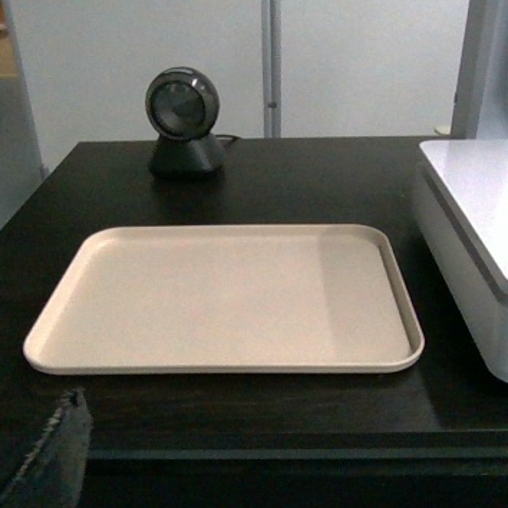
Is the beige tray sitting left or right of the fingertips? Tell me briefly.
Left, I think.
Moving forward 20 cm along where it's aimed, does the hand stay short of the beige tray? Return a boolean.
true
